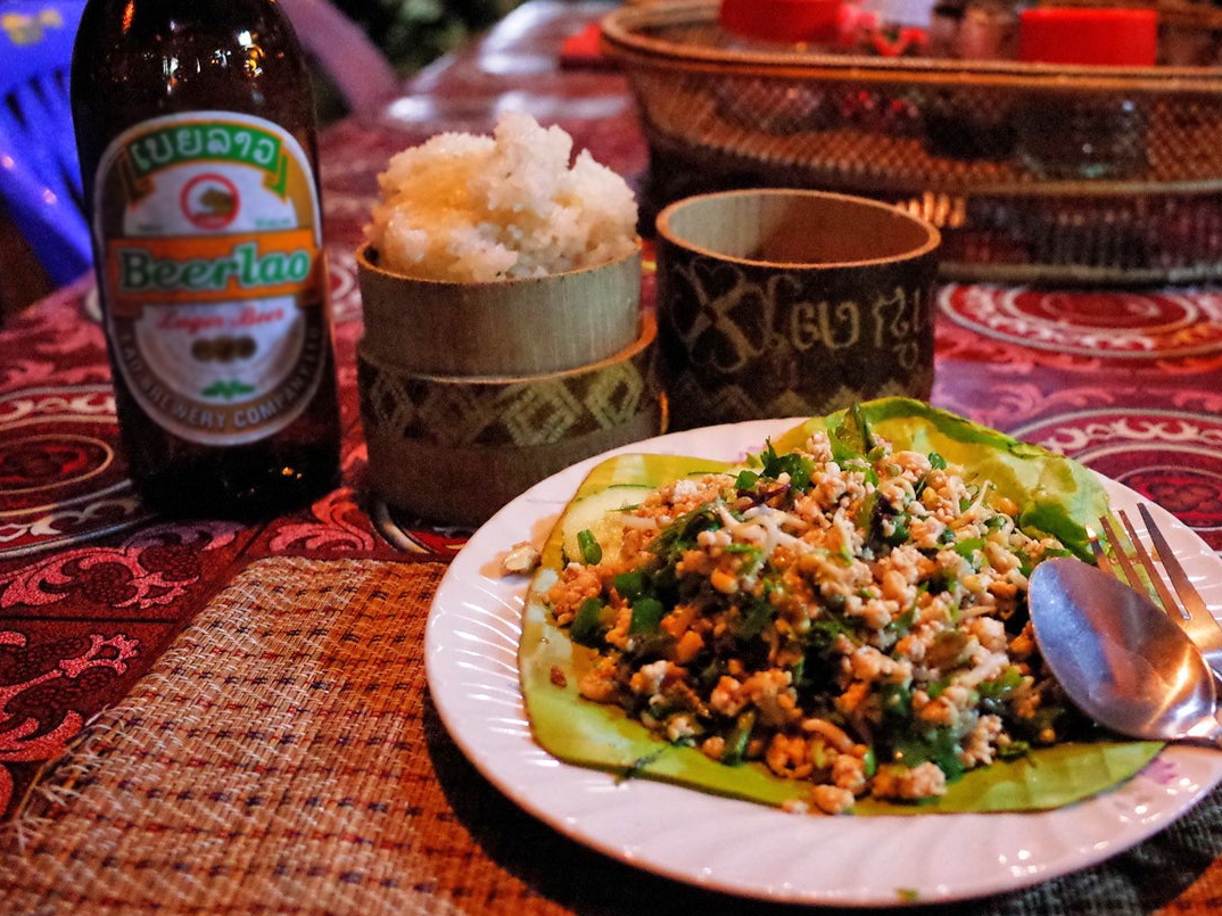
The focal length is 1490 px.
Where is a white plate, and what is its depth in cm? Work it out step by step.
Pixel: (752, 827)
Opposite edges: (432, 688), (1182, 813)
Apparent size = sqrt((1182 - 432)^2 + (813 - 688)^2) = 760 px
Real size ≈ 16.8 cm
Depth = focal length * real size / apparent size = 1490 * 16.8 / 760 = 32.9 cm
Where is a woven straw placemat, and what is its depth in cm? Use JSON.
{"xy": [481, 898], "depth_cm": 33.5}
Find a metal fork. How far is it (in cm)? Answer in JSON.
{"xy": [1194, 624], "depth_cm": 39.0}
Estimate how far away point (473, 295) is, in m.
0.451
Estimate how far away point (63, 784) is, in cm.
35.5
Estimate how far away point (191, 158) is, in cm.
44.3
